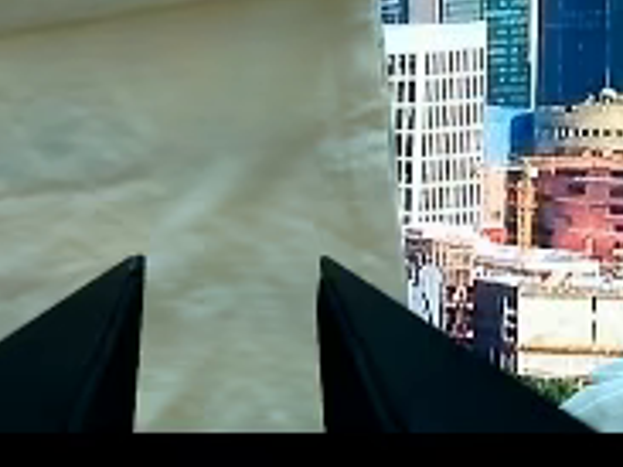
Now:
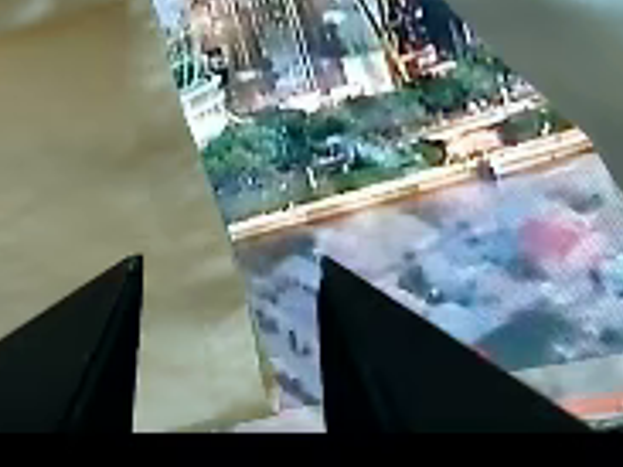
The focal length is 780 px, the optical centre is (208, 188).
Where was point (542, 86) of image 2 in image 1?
out of view
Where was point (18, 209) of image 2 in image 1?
out of view
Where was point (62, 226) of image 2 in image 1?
out of view
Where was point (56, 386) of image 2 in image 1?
on the gripper
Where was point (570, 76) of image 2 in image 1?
out of view
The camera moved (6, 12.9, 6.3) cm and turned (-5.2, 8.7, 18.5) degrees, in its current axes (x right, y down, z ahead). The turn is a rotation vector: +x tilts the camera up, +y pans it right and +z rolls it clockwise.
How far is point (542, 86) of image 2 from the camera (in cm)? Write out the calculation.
Match in image 1: out of view, so can't triangulate
Estimated depth ≈ 21.7 cm
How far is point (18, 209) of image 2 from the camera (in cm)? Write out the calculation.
Match in image 1: out of view, so can't triangulate
Estimated depth ≈ 31.3 cm
